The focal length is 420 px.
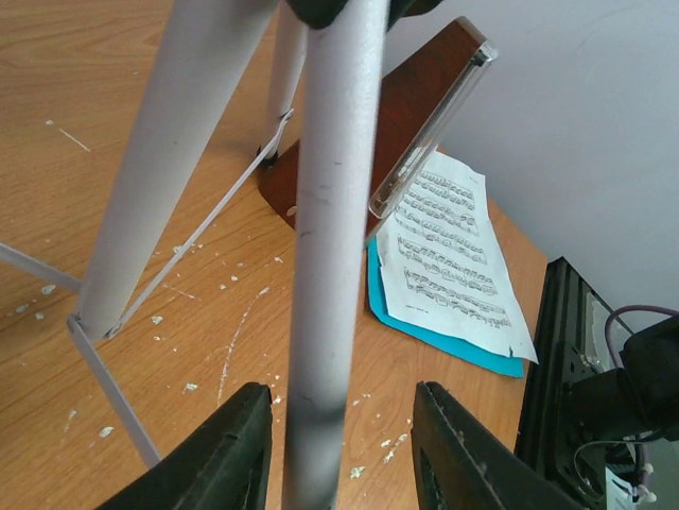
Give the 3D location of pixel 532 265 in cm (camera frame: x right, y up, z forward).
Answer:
(29.0, -1.3, 61.2)

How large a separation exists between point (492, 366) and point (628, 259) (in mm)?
390

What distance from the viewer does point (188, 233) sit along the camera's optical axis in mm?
301

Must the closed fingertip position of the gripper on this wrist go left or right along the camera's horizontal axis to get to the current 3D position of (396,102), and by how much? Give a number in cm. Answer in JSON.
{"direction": "right", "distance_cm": 4.0}

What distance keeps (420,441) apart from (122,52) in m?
0.409

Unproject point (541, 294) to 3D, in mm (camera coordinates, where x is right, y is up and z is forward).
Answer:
(296, -56, 595)

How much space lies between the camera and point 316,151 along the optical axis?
69 mm

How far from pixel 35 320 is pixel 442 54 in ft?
0.931

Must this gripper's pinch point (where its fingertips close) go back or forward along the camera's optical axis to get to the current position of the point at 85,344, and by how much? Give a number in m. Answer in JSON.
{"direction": "forward", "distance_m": 0.093}

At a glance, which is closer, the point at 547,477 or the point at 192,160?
the point at 192,160

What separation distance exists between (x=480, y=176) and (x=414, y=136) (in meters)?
0.357

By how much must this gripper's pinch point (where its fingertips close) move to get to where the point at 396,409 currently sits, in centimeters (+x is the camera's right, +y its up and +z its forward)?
(4.5, -8.4, 22.7)

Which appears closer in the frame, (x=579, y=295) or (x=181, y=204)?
(x=181, y=204)

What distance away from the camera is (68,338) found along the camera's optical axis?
0.724 feet

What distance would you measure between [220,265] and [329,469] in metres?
0.236

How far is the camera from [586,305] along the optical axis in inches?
25.01

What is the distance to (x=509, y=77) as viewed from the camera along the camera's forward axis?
608 mm

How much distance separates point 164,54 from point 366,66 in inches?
2.61

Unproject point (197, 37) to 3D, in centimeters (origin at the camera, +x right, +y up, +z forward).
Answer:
(-3.4, 5.3, 10.1)

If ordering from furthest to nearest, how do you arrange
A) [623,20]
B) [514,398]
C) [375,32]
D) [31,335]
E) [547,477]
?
1. [623,20]
2. [514,398]
3. [547,477]
4. [31,335]
5. [375,32]

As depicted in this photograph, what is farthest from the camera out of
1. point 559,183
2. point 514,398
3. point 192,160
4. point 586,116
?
point 559,183

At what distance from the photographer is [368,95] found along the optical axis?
0.225ft

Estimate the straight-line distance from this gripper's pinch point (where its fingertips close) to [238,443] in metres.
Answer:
0.033

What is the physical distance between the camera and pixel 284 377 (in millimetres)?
283

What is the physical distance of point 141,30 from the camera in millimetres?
395

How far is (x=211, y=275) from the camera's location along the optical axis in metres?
0.293

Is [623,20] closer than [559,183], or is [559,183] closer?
[623,20]
